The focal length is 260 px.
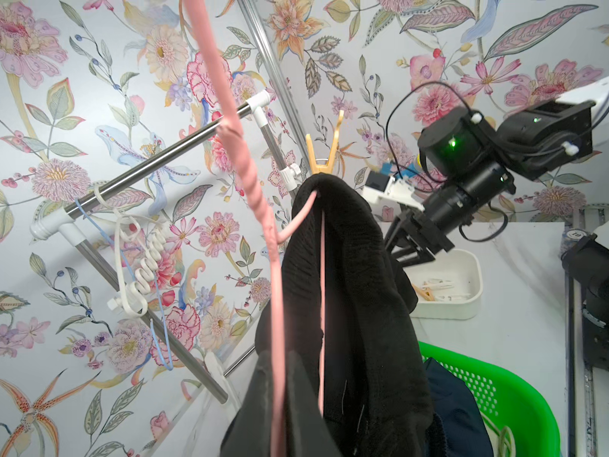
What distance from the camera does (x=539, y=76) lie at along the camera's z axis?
607 mm

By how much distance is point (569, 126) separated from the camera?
1.036ft

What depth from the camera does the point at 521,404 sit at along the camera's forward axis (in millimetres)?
391

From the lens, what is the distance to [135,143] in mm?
623

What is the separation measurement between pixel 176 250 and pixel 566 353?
85.8 centimetres

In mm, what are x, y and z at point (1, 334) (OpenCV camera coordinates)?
(-597, 196, 452)

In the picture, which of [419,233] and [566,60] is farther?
[566,60]

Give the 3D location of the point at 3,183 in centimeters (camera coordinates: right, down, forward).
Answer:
(-59.7, -8.3, 45.0)

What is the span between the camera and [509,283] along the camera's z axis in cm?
62.6

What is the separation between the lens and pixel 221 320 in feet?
2.663

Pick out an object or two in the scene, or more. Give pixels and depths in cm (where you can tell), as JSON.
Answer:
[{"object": "white tray", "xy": [468, 277], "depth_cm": 66.5}, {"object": "pink hanger", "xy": [234, 138]}]

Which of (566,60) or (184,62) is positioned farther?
(184,62)

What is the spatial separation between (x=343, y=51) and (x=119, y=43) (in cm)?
61.7

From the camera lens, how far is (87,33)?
1.792 feet

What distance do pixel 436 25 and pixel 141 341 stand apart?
1.046 metres

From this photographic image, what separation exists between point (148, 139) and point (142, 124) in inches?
1.53

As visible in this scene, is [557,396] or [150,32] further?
[150,32]

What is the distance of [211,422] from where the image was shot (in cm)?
62.5
